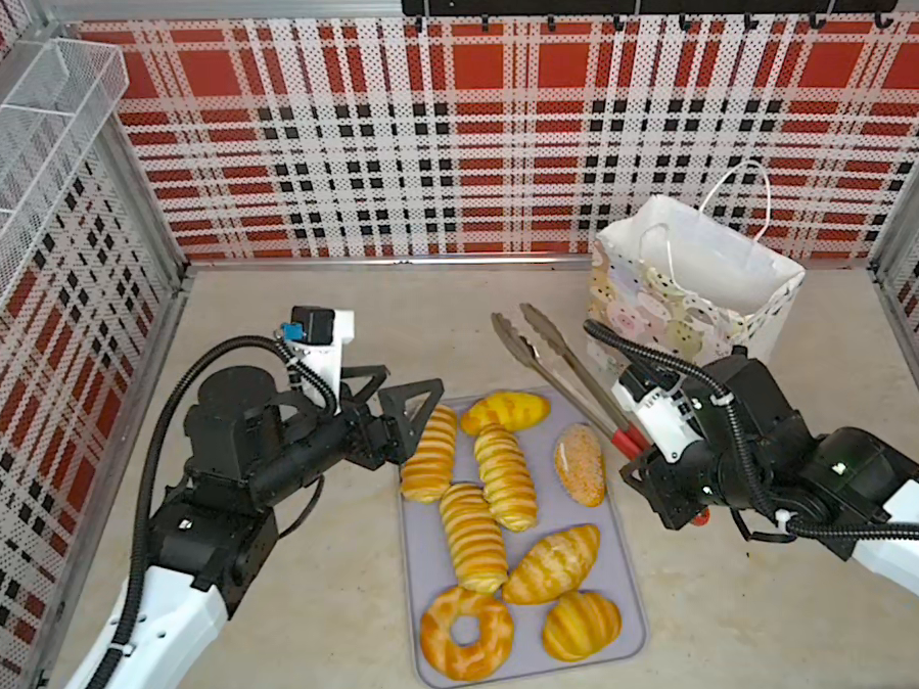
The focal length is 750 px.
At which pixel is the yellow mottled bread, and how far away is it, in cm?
(512, 409), 101.3 cm
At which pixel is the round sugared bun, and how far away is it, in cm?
(581, 455), 95.0 cm
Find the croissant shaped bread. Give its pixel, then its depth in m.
(555, 567), 0.863 m
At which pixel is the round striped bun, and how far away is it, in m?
(580, 625), 0.821 m
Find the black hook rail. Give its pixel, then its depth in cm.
(618, 5), 90.0 cm
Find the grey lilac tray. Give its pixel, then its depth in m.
(524, 563), 0.875 m
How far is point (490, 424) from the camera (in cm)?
100.0
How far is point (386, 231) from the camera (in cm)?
125.0
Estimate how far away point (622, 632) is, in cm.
84.7
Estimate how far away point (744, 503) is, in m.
0.603
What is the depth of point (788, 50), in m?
0.992
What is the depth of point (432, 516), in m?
0.932
